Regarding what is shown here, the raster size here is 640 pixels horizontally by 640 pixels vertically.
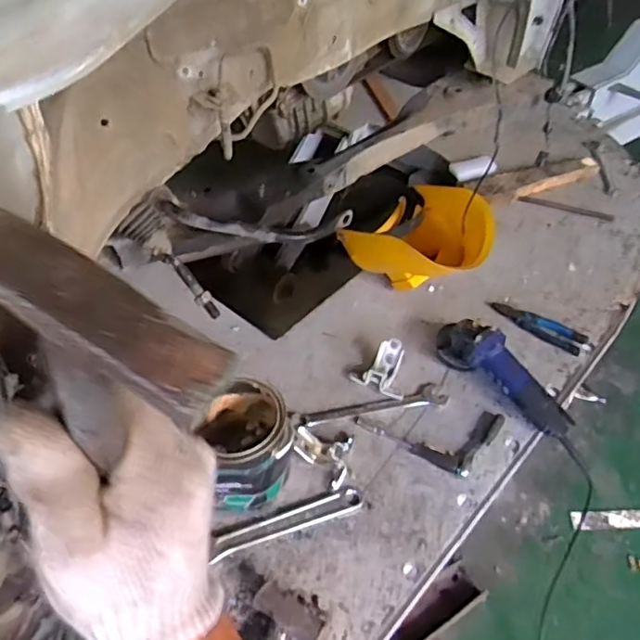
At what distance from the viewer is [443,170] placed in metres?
1.832

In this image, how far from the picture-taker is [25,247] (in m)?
0.161

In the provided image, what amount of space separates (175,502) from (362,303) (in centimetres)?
109.7

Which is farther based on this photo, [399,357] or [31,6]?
[399,357]

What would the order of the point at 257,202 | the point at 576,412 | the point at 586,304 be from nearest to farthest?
the point at 257,202 < the point at 586,304 < the point at 576,412

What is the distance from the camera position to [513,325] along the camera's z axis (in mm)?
1304

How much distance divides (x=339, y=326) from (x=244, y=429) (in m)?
0.328

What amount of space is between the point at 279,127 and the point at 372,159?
17.6 cm

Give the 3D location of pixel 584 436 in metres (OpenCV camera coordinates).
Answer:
(0.781, 0.343, 1.763)

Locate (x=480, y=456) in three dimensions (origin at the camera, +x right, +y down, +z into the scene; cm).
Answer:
(28.0, 23.8, 103.9)

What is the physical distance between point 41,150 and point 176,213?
22.33 inches

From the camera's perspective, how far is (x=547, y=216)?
62.80 inches

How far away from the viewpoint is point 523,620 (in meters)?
1.334

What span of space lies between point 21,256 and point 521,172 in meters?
1.629

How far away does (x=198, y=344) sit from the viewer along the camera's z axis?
0.522 feet

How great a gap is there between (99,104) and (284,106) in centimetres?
42.4

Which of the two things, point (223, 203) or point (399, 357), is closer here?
point (223, 203)

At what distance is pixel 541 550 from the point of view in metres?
1.487

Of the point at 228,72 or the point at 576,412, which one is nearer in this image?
the point at 228,72

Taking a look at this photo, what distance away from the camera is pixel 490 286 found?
1.341 metres

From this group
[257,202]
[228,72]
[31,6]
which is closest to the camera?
[31,6]

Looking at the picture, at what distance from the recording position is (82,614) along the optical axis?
24.6cm

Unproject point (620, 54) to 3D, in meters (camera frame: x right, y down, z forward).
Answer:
(1.105, -0.975, 2.193)
